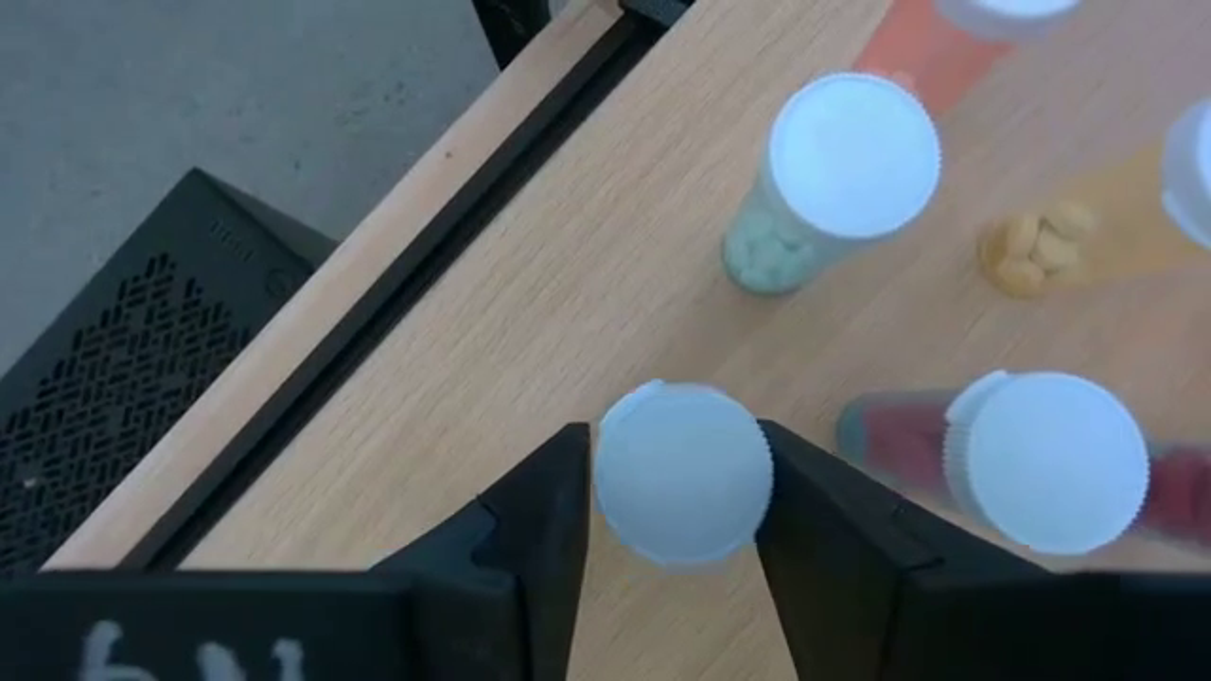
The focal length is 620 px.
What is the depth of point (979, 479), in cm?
8.8
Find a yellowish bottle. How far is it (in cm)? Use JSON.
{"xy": [1121, 227], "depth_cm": 11.8}
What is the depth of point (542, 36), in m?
0.194
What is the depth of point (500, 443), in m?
0.151
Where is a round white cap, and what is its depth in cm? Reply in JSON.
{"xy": [684, 466], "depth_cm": 8.4}
